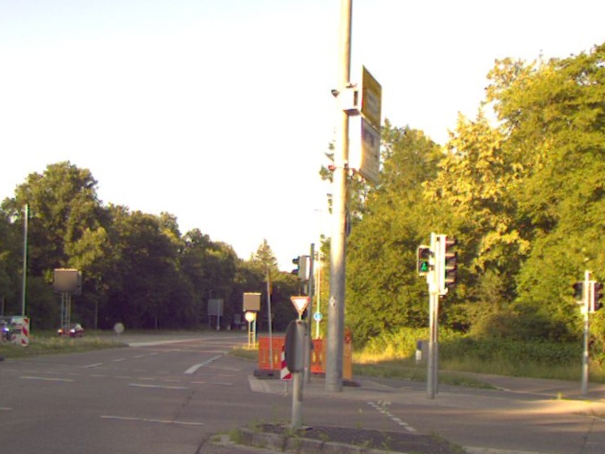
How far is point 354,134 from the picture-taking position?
64.9 feet

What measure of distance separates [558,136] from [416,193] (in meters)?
11.5

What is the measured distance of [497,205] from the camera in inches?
2106

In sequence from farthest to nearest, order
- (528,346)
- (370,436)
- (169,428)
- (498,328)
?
1. (498,328)
2. (528,346)
3. (169,428)
4. (370,436)

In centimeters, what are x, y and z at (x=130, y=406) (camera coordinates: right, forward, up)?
(-257, 1268, -256)

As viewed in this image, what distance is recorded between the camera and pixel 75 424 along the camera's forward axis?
33.5 ft

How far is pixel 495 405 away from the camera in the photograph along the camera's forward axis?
16165 millimetres

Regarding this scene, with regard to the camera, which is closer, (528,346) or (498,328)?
(528,346)

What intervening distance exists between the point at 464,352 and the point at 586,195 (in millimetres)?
13897

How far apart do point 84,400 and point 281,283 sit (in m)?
26.0

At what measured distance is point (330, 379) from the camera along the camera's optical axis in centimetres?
1998

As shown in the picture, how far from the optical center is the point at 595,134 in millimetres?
39465

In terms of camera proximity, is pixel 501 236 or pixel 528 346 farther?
pixel 501 236

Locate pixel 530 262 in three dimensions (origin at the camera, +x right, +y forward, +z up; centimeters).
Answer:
(1086, 4278, -170)

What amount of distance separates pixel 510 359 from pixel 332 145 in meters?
17.0

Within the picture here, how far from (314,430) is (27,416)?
394cm

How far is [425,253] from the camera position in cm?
1948

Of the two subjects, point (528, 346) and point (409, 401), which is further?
point (528, 346)

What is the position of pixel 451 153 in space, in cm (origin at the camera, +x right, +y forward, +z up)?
(856, 5233, 402)

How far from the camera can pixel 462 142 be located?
5547cm

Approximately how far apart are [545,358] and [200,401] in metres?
22.2

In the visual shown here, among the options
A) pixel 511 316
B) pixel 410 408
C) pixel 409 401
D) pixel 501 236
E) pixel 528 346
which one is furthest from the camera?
pixel 501 236

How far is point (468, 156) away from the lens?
183ft
